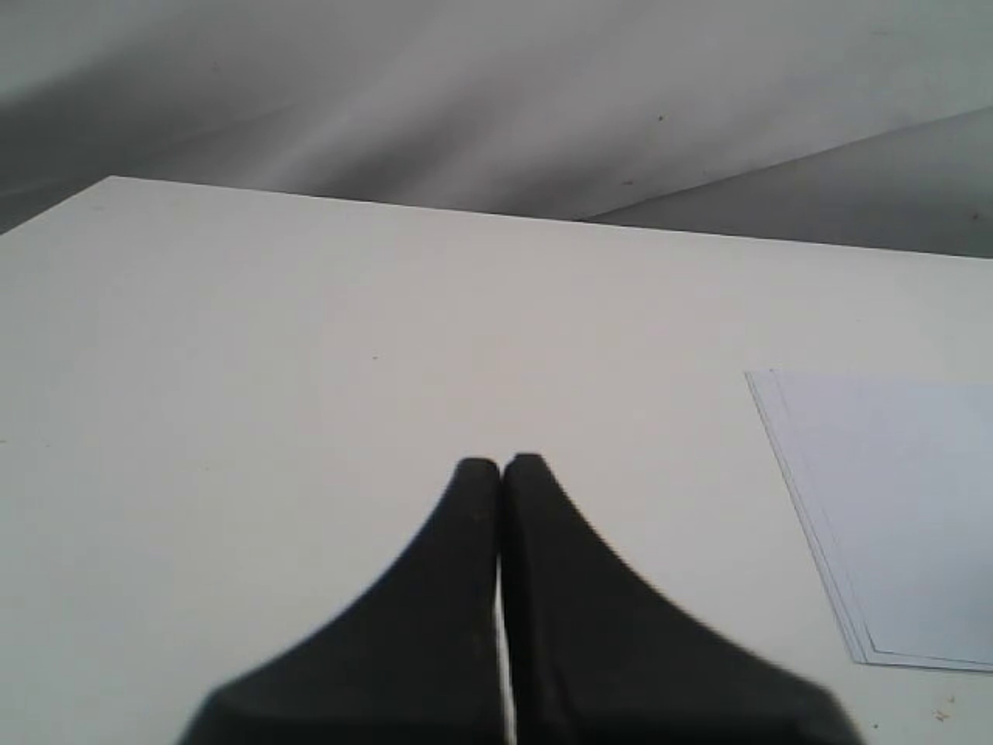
### Approach-axis distance from fingertips to the paper at pixel <885, 458>, please.
(A) 0.273 metres (B) 0.190 metres
(A) 0.273 metres

### Test item: indicate whether the paper at pixel <885, 458> is located left or right of the gripper.
(A) right (B) left
(A) right

